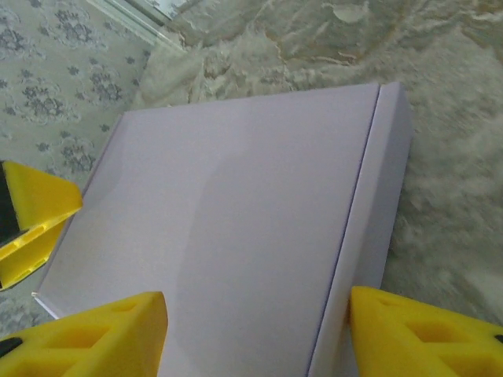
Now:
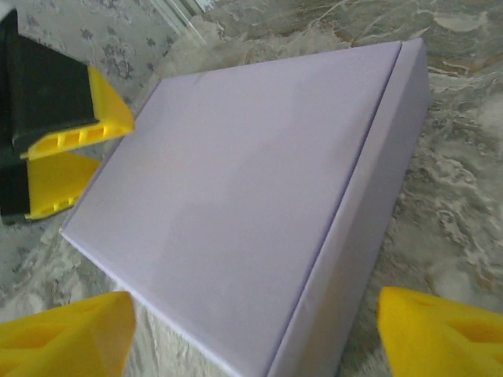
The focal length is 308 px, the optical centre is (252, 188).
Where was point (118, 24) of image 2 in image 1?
[97, 53]
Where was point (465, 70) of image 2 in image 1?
[353, 59]
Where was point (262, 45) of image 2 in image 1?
[214, 52]
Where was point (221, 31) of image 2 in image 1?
[182, 40]
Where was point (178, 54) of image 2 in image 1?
[153, 69]
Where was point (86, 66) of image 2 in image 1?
moved
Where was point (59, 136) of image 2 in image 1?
moved
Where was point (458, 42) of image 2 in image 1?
[349, 33]
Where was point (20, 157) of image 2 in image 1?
moved
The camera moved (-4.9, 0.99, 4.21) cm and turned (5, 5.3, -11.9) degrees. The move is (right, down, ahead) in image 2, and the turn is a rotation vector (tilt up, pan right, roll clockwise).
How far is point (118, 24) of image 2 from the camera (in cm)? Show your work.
Match in image 1: (97, 53)
Lens distortion: small
Without the rotation = (97, 53) rotated by (-5, -5.3, 11.9) degrees = (96, 47)
Parallax in y = 47 - 24 = 23 px
Pixels from centre = 47 - 188 = -141 px
Depth = (focal length * move down - pixels from centre * move ahead) / parallax = (308 * 0.99 - (-141) * 4.21) / 23 = (304.92 - (-593.61)) / 23 = 898.53 / 23 = 39.1 cm
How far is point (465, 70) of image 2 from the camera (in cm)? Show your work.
Match in image 1: (353, 59)
Lens distortion: small
Without the rotation = (353, 59) rotated by (-5, -5.3, 11.9) degrees = (340, 112)
Parallax in x = 340 - 465 = -125 px
Pixels from centre = 340 - 252 = 88 px
Depth = (focal length * move right - pixels from centre * move ahead) / parallax = (308 * (-4.9) - 88 * 4.21) / (-125) = (-1509.2 - 370.48) / (-125) = -1879.68 / (-125) = 15.0 cm
